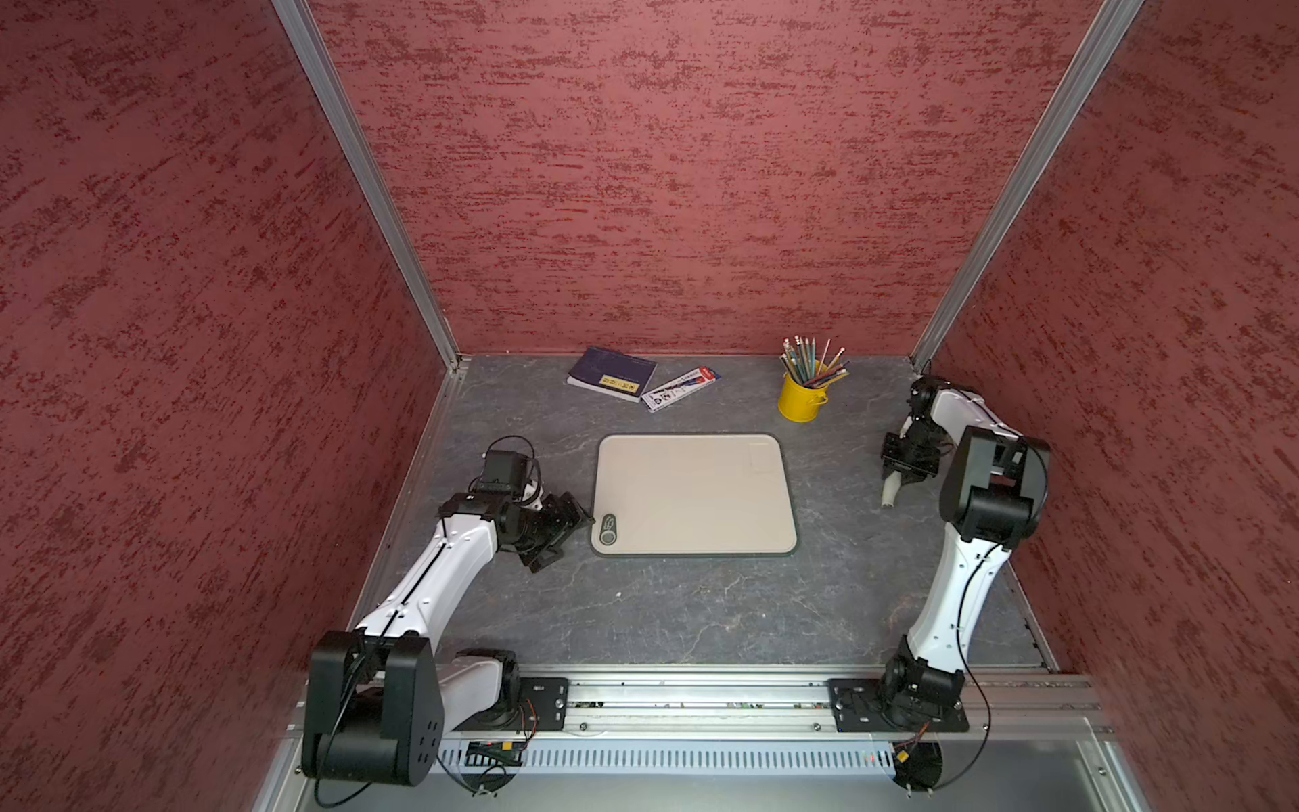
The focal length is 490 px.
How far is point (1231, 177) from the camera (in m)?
0.58
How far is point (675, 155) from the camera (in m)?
0.88
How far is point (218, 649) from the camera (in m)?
0.62
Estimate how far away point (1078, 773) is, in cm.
72.0
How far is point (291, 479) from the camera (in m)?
0.73
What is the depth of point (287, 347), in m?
0.72
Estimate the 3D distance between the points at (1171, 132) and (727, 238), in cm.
65.7
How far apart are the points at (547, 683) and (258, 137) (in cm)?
89.4
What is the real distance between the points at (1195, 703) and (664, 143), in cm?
110.5
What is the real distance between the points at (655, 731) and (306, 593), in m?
0.58
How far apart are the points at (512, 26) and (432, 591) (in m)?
0.79
